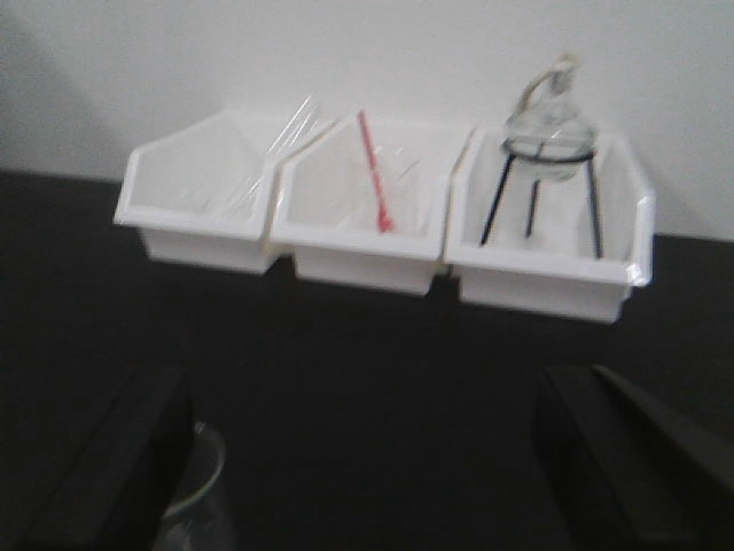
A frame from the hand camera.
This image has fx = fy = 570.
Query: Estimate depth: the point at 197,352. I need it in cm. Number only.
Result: 44.3
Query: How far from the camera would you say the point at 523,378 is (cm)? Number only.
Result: 41.7
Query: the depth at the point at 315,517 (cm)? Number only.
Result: 31.4
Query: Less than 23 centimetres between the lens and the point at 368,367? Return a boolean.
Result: false
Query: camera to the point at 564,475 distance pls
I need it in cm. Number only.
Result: 9.1
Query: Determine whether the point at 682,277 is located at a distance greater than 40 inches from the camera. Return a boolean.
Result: false
